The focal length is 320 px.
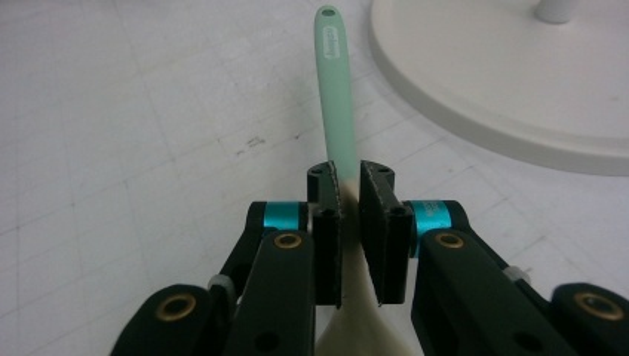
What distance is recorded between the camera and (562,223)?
4.89 inches

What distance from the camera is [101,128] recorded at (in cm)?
17.5

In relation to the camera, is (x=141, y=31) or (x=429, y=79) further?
(x=141, y=31)

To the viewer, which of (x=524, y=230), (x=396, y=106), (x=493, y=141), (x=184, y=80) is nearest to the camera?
(x=524, y=230)

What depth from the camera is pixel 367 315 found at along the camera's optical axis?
0.09 m

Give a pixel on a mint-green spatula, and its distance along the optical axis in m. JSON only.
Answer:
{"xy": [336, 89], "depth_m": 0.125}

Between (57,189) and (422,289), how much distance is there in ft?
0.56

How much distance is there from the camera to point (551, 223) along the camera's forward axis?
12.5 cm

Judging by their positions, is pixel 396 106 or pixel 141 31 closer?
pixel 396 106

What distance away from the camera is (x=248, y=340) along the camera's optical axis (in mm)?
44

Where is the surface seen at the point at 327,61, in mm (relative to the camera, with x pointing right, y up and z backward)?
(5, 46, -127)

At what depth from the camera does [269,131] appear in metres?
0.16

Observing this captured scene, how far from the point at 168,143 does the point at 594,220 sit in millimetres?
191

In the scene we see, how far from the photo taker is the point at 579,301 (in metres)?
0.05

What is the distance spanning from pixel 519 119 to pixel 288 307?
0.464 ft

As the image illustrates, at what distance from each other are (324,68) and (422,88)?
0.06 m

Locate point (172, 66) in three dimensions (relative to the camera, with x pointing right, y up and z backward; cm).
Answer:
(-8.8, 7.0, -20.0)

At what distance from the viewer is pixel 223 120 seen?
0.17 metres
